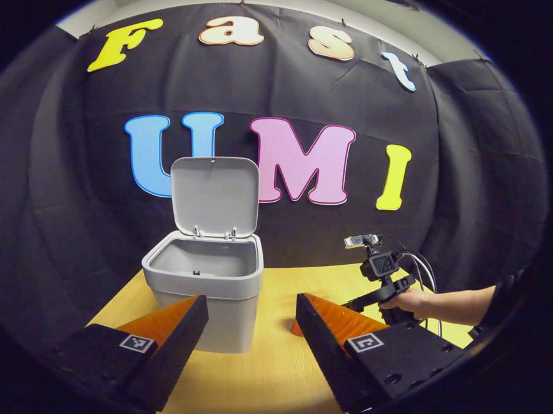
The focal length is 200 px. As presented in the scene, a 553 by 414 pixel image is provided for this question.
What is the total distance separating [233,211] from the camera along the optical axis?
0.429 metres

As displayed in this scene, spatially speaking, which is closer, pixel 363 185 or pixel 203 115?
pixel 203 115

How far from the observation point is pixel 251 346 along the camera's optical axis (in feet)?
1.233

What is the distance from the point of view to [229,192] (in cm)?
41.3

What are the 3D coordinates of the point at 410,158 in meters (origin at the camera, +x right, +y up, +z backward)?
(0.581, 0.232, -0.696)

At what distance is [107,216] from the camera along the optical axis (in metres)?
0.558

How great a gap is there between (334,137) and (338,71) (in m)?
0.305

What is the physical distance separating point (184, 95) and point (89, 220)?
65.9 centimetres

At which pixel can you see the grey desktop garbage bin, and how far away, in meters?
(203,288), 0.256 meters

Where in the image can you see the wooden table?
(264, 375)

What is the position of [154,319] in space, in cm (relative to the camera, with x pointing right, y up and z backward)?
(-7.2, -8.0, -8.7)

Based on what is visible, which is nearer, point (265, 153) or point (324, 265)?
point (265, 153)

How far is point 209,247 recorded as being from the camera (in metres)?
0.443

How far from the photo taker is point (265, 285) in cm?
67.6

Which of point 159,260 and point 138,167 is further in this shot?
point 138,167

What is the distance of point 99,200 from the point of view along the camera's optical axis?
530mm

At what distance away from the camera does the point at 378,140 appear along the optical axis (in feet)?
2.131

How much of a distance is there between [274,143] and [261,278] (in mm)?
470

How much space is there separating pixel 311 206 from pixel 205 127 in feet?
1.516
